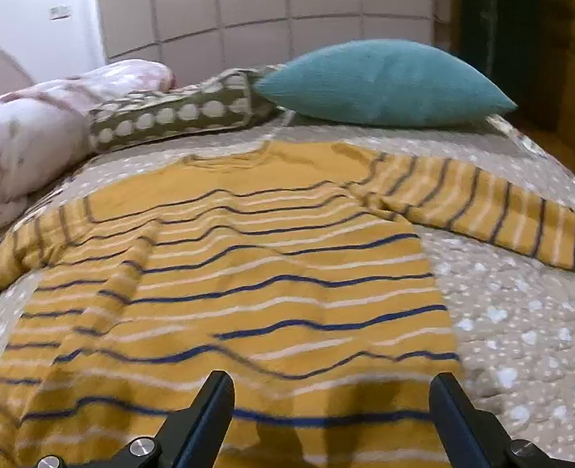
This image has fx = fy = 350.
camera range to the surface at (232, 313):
0.24 m.
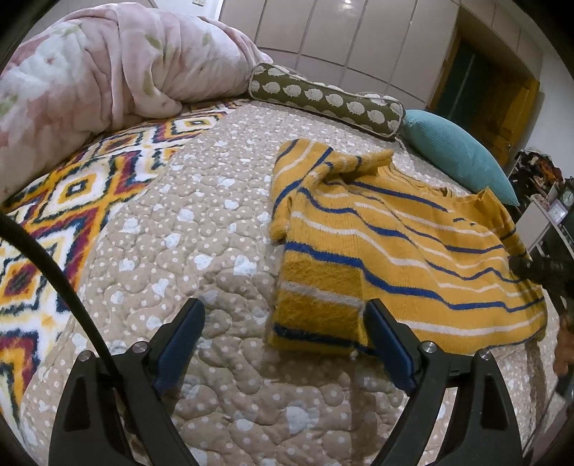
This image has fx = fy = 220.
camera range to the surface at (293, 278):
0.10 m.
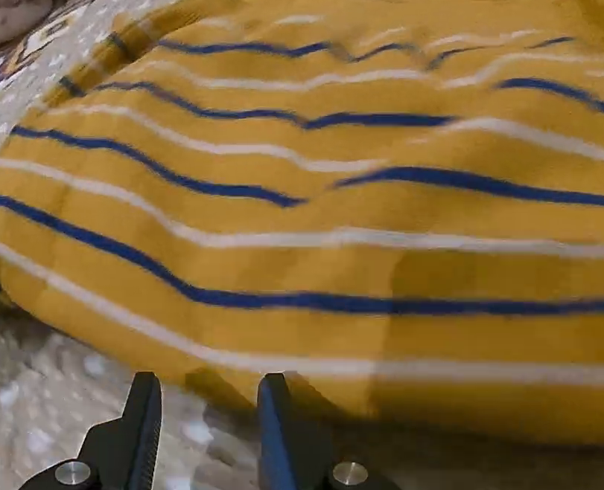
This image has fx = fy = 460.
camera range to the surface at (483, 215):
0.13 m.
